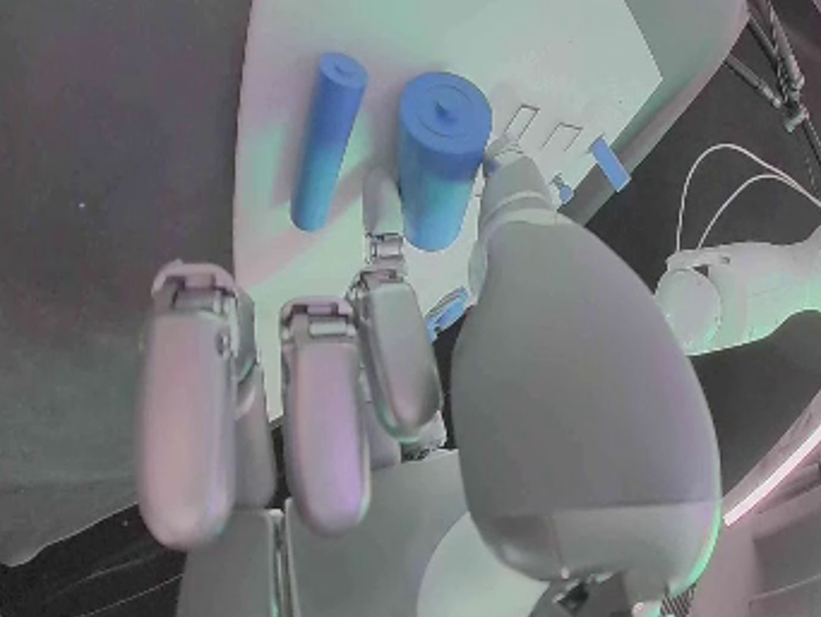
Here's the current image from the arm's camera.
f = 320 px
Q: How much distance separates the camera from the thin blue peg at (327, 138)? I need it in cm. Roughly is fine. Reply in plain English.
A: In this image, the depth of the thin blue peg at (327, 138) is roughly 8 cm.
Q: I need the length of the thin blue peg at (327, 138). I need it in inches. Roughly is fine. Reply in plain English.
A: The true length of the thin blue peg at (327, 138), not its pixel size, is 2 in.
